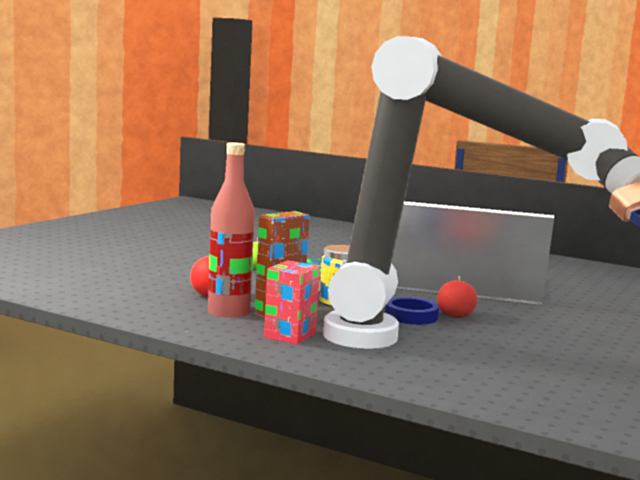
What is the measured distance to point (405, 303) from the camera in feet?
5.58

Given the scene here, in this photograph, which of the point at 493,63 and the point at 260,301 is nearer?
the point at 260,301

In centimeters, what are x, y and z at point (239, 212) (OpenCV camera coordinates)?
(-13.8, -4.7, 155.9)

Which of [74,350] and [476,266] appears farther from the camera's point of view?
[74,350]

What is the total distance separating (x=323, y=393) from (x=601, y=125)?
0.62 metres

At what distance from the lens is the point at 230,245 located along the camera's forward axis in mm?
1567

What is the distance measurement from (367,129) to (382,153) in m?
3.85

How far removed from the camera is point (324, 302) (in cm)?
169.8

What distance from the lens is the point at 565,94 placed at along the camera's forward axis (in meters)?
5.76

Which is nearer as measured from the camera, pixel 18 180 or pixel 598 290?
pixel 598 290

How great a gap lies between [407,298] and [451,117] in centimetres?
389.5

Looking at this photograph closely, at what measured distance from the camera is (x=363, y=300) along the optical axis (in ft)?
4.77

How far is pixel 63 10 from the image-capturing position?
14.503 feet

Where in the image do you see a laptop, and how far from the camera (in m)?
(473, 251), 1.760 m

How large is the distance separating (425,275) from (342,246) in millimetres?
204

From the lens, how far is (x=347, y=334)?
1461mm

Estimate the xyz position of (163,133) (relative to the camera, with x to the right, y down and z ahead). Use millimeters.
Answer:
(-819, -558, 4751)

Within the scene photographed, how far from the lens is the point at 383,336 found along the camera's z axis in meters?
1.47
